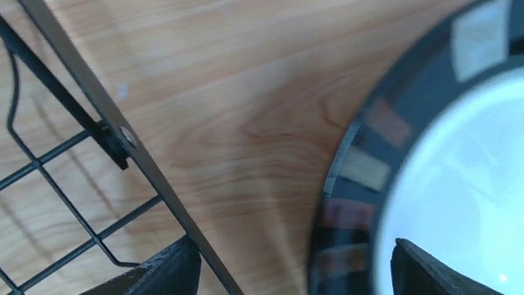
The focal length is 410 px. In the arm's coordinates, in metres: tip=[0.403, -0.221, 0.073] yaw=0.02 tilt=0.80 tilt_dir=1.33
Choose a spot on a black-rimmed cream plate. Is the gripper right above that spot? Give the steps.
Black-rimmed cream plate: pixel (516, 158)
Where the gripper would land: (265, 216)
Gap right in the picture ~ 0.106 m
Gap up in the picture ~ 0.032 m
Picture right, in the arm's axes = (cos(yaw), sin(yaw)) = (cos(0.02), sin(0.02)) = (1.000, 0.020)
Picture up, in the arm's axes = (-sin(yaw), cos(yaw)) = (-0.020, 1.000)
Move = gap right * picture right + gap up * picture up = 0.106 * (1.000, 0.020) + 0.032 * (-0.020, 1.000) = (0.105, 0.034) m
Target = tip + move = (0.403, -0.221) + (0.105, 0.034) = (0.508, -0.187) m
Length of the move = sqrt(0.105**2 + 0.034**2) = 0.110 m
Lined up (within 0.02 m)? 0.110 >= 0.02, so no
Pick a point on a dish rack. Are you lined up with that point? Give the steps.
Dish rack: pixel (109, 131)
Where the gripper would land: (265, 216)
Gap right in the picture ~ -0.071 m
Gap up in the picture ~ 0.040 m
Picture right, in the arm's axes = (cos(yaw), sin(yaw)) = (cos(0.02), sin(0.02)) = (1.000, 0.020)
Picture up, in the arm's axes = (-sin(yaw), cos(yaw)) = (-0.020, 1.000)
Move = gap right * picture right + gap up * picture up = -0.071 * (1.000, 0.020) + 0.040 * (-0.020, 1.000) = (-0.072, 0.039) m
Target = tip + move = (0.403, -0.221) + (-0.072, 0.039) = (0.331, -0.182) m
Length of the move = sqrt((-0.072)**2 + 0.039**2) = 0.082 m
Lined up (within 0.02 m)? 0.082 >= 0.02, so no
